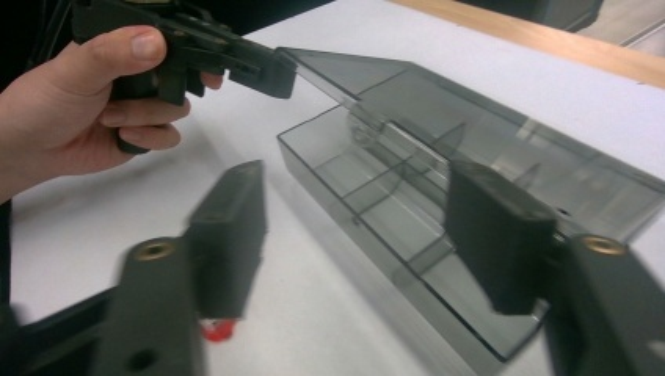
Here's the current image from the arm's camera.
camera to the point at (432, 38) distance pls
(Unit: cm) Around 40.2 cm.
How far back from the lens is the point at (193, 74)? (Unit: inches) Estimated at 9.0 in.
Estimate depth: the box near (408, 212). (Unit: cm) 22.9 cm or so.
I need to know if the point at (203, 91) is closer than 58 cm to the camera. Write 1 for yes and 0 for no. 1
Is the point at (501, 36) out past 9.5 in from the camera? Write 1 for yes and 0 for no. 1
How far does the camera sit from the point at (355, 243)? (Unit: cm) About 21.4 cm.
